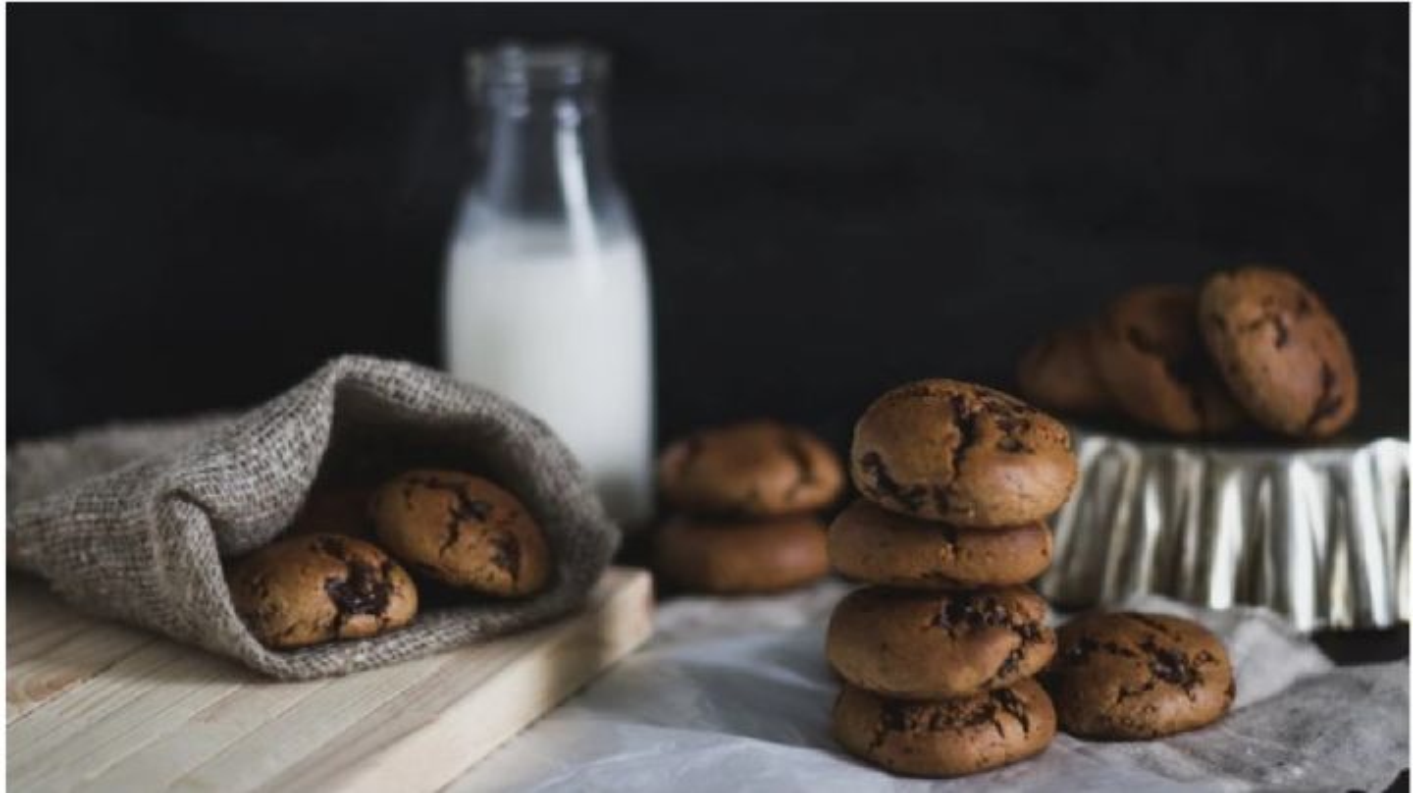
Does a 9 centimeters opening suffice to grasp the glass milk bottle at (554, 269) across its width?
Yes

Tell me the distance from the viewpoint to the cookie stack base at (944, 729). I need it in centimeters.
Roughly 76.6 centimeters

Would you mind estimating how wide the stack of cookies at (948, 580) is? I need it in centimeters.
Roughly 5.5 centimeters

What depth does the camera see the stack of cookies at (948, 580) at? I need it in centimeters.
Roughly 76.0 centimeters

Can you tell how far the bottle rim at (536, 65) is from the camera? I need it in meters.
Roughly 0.998 meters

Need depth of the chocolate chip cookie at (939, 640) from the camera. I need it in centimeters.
Roughly 75.9 centimeters

